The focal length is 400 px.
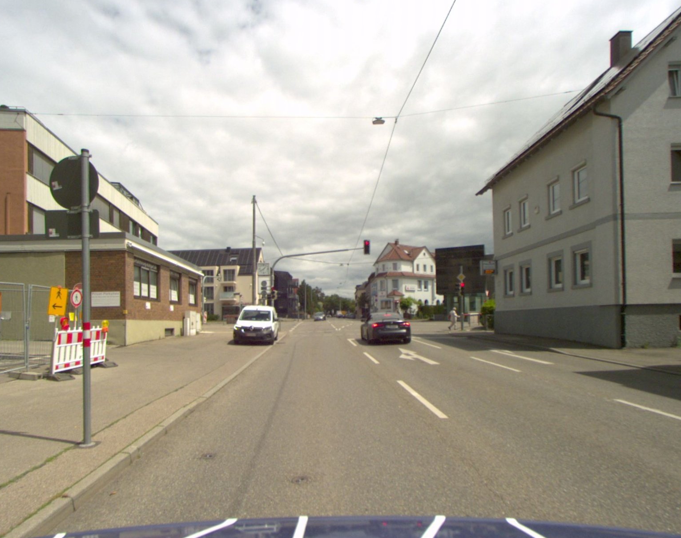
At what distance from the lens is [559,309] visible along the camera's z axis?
17221 millimetres

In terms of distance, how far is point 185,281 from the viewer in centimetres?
2303

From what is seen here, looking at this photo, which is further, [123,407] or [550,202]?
[550,202]

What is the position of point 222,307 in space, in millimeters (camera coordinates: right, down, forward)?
(-19827, 6410, 64919)

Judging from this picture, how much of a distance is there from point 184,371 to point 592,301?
14.2 meters

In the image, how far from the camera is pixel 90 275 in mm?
15604

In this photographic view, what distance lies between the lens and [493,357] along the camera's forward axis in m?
13.3

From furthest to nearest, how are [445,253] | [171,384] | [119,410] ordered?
[445,253] > [171,384] > [119,410]

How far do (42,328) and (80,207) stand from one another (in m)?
14.8

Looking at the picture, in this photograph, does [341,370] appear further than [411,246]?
No

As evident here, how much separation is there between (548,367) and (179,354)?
466 inches

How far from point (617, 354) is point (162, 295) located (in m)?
18.6

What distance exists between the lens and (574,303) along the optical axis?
54.2 ft

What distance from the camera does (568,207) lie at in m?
17.1

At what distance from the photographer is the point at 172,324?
2055 centimetres

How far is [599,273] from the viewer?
15042 mm

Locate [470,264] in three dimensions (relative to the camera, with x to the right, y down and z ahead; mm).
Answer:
(16501, -247, 54735)

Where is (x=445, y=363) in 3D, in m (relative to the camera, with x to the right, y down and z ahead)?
(2.94, 2.75, 11.66)

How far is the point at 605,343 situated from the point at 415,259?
57.8 metres

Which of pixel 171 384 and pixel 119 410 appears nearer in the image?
pixel 119 410

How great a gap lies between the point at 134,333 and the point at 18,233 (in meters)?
8.62

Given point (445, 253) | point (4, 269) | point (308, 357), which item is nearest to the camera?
point (308, 357)

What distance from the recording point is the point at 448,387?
8.25 metres
